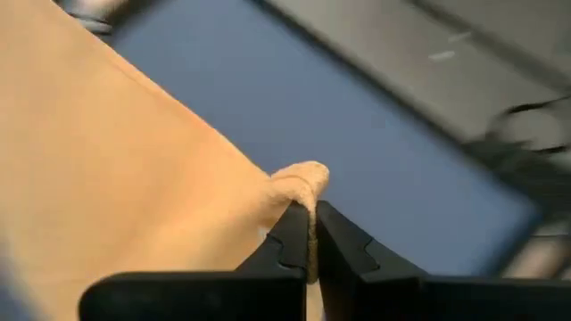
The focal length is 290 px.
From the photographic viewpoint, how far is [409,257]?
428 millimetres

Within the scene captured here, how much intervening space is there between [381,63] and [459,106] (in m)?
0.163

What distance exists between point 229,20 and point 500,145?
59.1 centimetres

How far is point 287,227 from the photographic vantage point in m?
0.078

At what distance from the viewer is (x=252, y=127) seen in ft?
1.779

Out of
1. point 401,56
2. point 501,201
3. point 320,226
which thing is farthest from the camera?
point 401,56

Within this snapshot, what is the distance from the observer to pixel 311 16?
63.1 centimetres

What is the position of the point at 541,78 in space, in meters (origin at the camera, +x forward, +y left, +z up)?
(0.510, -0.456, 0.151)

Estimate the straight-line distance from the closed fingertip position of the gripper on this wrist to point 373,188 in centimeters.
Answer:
38.8

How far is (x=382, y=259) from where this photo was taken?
63 millimetres

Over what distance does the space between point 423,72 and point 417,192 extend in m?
0.237

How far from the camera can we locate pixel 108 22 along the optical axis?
67.8 cm

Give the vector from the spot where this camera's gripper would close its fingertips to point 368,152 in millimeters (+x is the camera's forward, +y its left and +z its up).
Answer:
(388, -129, 35)

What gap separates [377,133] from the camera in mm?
508

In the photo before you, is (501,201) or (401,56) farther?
(401,56)

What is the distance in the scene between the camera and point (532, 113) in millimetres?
485

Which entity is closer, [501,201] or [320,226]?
[320,226]

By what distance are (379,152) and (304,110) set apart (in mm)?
158

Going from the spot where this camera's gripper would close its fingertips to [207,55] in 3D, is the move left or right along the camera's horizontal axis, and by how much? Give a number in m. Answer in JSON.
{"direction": "left", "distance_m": 0.183}

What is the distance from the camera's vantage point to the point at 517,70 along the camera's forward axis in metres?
0.522

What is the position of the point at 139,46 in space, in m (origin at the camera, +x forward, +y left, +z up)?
(0.654, 0.339, 0.266)

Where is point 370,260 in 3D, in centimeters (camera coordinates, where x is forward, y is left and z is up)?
(6.2, -1.8, -2.1)

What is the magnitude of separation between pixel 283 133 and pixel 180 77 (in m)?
0.265

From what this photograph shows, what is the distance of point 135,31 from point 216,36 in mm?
208

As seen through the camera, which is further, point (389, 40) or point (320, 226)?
point (389, 40)

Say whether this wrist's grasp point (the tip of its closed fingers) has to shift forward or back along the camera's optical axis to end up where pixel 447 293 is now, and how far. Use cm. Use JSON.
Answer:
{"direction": "back", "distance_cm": 7.5}

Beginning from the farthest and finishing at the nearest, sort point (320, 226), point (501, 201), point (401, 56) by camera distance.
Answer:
1. point (401, 56)
2. point (501, 201)
3. point (320, 226)
